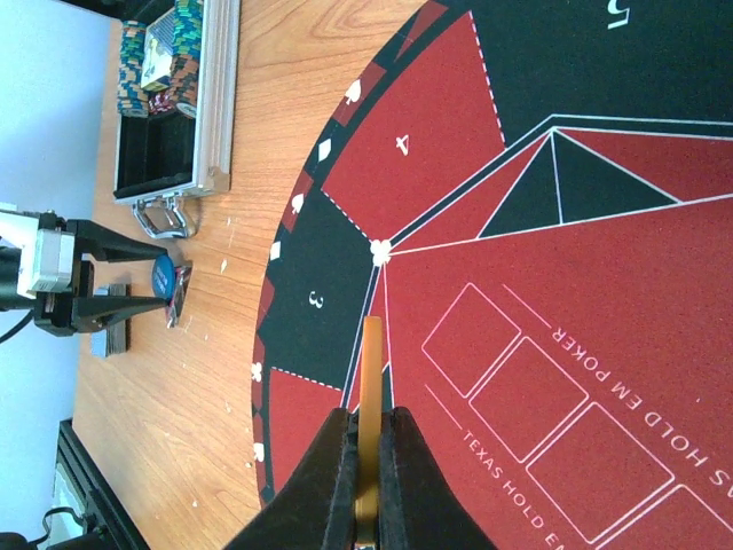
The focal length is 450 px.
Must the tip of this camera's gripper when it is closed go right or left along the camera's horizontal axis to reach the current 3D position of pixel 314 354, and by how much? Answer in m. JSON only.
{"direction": "left", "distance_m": 0.036}

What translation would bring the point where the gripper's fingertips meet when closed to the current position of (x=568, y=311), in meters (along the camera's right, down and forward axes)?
(0.083, -0.017, 0.090)

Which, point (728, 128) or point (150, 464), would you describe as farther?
point (150, 464)

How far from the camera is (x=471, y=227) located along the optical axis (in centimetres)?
21.9

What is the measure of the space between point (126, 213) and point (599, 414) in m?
0.581

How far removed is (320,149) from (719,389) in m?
0.247

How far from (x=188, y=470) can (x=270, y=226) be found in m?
0.257

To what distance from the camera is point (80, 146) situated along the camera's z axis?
0.713 m

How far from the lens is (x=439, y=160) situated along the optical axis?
0.234m

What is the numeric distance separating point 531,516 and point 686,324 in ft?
0.337

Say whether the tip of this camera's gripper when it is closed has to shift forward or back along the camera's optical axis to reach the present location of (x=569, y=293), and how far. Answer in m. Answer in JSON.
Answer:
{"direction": "forward", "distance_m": 0.090}

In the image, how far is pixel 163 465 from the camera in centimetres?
46.4

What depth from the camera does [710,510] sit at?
0.494 feet

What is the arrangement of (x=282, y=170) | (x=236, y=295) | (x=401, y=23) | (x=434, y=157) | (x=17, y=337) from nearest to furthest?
1. (x=434, y=157)
2. (x=401, y=23)
3. (x=282, y=170)
4. (x=236, y=295)
5. (x=17, y=337)

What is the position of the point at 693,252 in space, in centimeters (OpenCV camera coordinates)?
(11.5, -0.7, 15.6)

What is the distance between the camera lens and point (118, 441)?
55.9 cm

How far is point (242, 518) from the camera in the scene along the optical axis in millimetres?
355

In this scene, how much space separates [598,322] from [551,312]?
19mm

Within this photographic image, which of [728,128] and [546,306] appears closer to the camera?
[728,128]

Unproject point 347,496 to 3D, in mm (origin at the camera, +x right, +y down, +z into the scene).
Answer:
(-3, 30, 61)

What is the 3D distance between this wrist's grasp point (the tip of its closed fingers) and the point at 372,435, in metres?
0.014

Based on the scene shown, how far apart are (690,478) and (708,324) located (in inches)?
2.13

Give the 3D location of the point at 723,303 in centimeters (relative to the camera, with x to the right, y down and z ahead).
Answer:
(12.1, 1.0, 15.0)

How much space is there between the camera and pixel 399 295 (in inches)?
9.83

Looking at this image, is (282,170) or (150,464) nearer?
(282,170)

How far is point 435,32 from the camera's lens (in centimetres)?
23.9

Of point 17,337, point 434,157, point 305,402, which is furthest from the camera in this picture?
point 17,337
